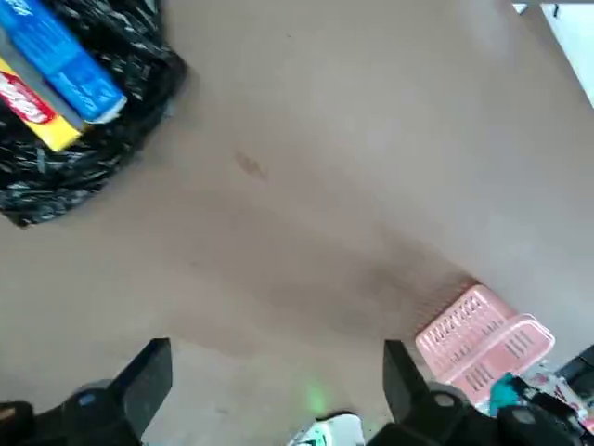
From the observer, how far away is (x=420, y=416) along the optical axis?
0.090 metres

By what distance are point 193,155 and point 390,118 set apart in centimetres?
32.5

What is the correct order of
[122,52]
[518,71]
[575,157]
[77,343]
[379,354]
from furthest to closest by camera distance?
1. [379,354]
2. [575,157]
3. [77,343]
4. [518,71]
5. [122,52]

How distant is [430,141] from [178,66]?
43.6cm

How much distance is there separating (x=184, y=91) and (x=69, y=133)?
6.28 inches

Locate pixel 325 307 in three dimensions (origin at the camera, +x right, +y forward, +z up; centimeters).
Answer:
(5.9, 79.4, -17.4)

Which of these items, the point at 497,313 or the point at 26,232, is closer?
the point at 26,232

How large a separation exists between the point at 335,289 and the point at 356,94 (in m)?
0.401

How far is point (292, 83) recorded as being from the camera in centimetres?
52.8

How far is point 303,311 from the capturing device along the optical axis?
2.567 ft

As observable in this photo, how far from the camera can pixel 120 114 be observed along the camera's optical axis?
1.545 ft

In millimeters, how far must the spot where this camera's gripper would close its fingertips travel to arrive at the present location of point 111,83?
402

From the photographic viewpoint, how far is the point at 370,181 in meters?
0.655

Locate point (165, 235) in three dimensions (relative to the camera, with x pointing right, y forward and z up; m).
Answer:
(-0.222, 0.602, -0.012)

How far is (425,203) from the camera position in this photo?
2.356ft

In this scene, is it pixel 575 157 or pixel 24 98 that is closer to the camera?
pixel 24 98

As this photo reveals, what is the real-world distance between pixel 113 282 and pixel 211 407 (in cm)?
43.6

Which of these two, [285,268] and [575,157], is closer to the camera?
[285,268]

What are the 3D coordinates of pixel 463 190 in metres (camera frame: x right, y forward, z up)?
(0.334, 0.726, 0.077)

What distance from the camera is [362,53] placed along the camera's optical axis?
0.532m

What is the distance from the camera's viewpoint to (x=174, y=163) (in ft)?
1.782

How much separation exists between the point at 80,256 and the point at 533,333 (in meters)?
0.975

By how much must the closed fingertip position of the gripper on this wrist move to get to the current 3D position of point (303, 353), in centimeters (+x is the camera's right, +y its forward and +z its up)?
(1.9, 70.0, -24.7)

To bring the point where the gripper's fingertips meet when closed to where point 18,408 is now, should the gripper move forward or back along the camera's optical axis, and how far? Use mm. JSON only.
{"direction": "back", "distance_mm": 63}

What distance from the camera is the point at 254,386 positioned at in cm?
87.2

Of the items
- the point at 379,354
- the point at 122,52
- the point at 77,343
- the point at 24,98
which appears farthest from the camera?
the point at 379,354

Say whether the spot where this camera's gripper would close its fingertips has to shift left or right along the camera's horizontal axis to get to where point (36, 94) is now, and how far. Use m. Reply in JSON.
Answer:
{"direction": "left", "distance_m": 0.267}
